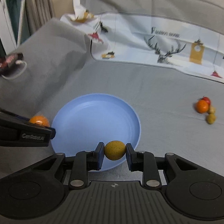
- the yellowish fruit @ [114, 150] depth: 12.8 cm.
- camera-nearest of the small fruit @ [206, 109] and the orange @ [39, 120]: The orange.
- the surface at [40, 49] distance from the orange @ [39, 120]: 23.8 cm.
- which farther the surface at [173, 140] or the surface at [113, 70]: The surface at [113, 70].
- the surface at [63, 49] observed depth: 34.0 cm.
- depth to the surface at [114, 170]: 23.2 cm.
